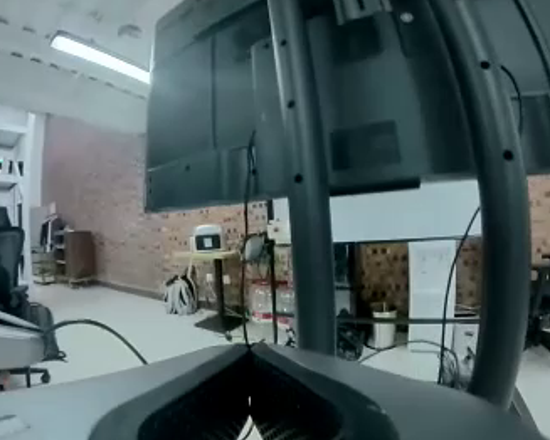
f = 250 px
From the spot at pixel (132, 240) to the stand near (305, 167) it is 3.85 m.
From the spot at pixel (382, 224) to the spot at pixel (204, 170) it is 1.06 m.
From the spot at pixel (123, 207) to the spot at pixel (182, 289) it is 1.90 m.
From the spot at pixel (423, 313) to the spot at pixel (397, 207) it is 0.84 m.
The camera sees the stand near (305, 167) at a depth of 0.28 m.
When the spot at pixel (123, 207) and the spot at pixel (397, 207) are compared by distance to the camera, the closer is the spot at pixel (397, 207).
